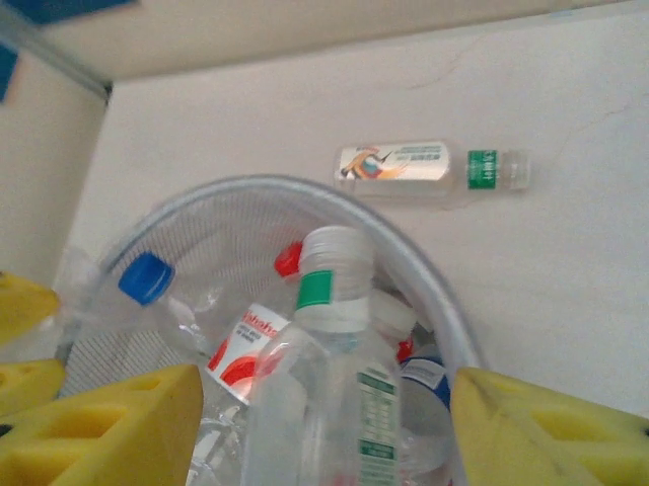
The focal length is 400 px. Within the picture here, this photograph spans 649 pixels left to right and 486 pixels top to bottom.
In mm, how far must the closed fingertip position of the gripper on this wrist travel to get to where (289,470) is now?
87

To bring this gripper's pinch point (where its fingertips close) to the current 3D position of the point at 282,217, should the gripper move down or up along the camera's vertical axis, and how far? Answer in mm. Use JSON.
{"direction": "up", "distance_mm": 50}

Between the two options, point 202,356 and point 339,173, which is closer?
point 202,356

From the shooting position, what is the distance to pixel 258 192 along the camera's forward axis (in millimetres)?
226

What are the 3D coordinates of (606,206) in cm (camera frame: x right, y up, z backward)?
(28.2, 3.7, -39.1)

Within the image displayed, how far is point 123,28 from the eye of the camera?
2.122ft

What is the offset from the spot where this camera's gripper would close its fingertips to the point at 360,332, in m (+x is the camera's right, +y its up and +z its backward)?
(0.017, -0.009, -0.095)

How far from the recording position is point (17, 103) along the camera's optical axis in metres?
0.695

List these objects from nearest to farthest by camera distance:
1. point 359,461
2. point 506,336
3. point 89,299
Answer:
point 359,461 → point 89,299 → point 506,336

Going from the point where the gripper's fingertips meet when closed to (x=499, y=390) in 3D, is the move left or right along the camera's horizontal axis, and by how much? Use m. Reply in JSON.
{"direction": "right", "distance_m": 0.033}

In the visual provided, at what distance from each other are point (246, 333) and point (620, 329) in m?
0.347

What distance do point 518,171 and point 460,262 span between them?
0.111 metres

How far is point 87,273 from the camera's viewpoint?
0.249m

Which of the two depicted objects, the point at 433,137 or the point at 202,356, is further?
the point at 433,137

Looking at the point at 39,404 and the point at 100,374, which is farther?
the point at 100,374

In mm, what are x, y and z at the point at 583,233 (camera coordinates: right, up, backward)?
(260, 10, -394)

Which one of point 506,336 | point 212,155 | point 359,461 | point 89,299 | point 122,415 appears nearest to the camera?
point 122,415

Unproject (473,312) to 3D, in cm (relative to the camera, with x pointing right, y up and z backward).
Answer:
(15.8, -7.3, -41.8)

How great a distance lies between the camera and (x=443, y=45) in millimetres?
507

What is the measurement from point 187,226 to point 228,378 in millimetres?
100

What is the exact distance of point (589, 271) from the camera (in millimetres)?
384

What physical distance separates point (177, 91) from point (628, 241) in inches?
26.93

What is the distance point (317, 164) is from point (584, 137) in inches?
12.13

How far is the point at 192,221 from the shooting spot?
0.828 ft

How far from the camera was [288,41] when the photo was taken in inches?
24.04

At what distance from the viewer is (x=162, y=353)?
0.298 meters

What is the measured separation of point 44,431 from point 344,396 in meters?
0.118
